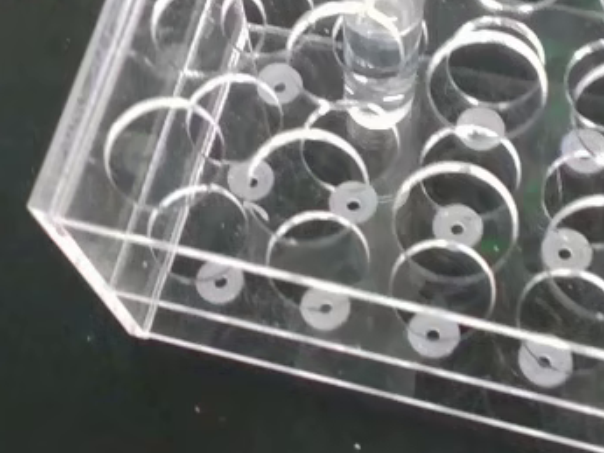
1. Estimate how far from the lens the point at (39, 306) is. Answer in inches. A rough figure will do. Digits only.
9
2. The point at (51, 317): less than 20 inches from camera?
yes
3. Is it more than 14 inches from the camera to the point at (119, 329)?
no
4. What's the z-distance of the point at (296, 303) from the camera, in inches? A rough figure will do. Digits only.
9
5. how far is it the point at (39, 306) to the point at (512, 403)
Answer in inches. A rough figure will do. Digits only.
4
